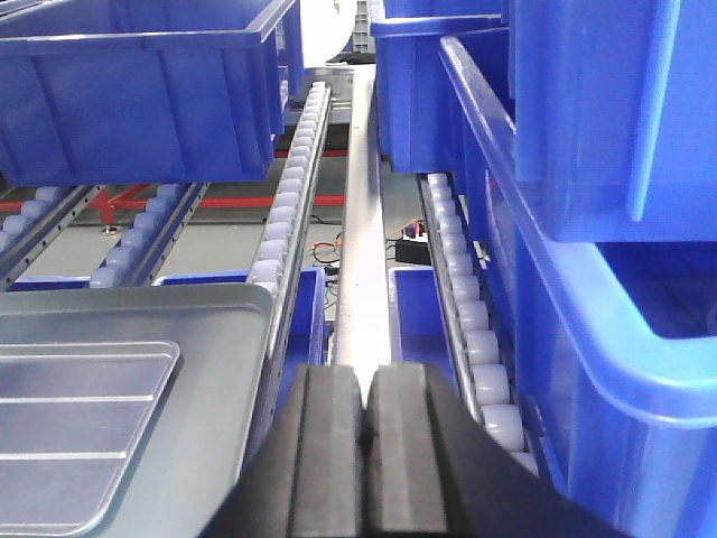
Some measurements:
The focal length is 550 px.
spatial distance the silver tray at pixel (78, 426) to pixel (704, 437): 32cm.
range to pixel (616, 478): 20cm.
pixel (270, 100) z-depth: 69cm.
viewer distance to the silver tray at pixel (78, 426): 33cm.
